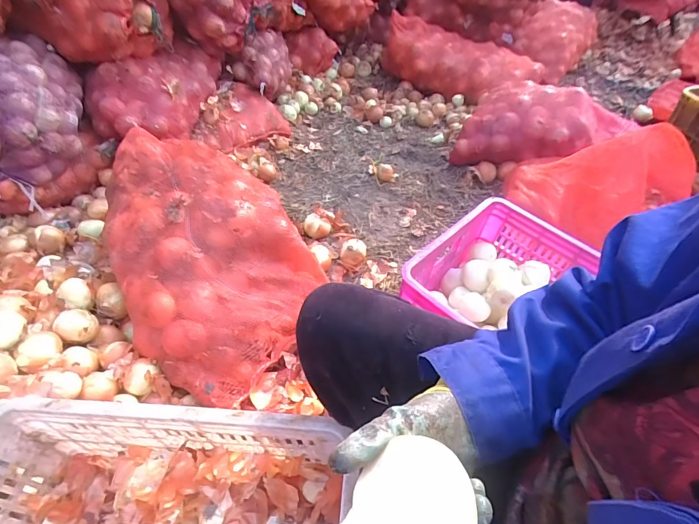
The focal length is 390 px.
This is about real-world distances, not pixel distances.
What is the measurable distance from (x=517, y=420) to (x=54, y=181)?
4.304 ft

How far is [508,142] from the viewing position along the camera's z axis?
1.41 meters

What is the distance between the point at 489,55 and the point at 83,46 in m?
1.86

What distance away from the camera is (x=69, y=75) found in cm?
110.7

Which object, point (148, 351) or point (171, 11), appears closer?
point (148, 351)

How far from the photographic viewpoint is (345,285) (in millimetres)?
467

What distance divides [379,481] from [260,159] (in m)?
1.32

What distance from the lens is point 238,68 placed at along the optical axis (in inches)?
56.64

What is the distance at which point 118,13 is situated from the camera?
1081mm

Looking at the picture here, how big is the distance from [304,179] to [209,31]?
0.55 m

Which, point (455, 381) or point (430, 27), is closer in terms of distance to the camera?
point (455, 381)

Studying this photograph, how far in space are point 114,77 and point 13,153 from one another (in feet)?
1.19

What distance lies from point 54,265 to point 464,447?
1080 mm

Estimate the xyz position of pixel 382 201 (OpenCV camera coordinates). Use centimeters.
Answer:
(11.2, -20.6, 132.4)

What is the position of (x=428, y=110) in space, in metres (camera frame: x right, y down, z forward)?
(0.376, -0.723, 1.868)

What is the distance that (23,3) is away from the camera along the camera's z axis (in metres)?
1.02

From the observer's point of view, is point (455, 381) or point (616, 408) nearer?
point (616, 408)

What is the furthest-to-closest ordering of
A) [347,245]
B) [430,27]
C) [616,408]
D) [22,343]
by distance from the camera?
[430,27] > [347,245] > [22,343] > [616,408]

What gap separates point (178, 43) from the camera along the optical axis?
1.29m

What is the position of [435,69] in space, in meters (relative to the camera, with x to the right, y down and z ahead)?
(0.462, -1.037, 2.109)

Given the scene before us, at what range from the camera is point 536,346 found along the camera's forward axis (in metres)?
0.35

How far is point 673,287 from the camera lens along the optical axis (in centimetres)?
26.6

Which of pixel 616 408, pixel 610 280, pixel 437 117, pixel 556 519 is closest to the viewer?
pixel 616 408
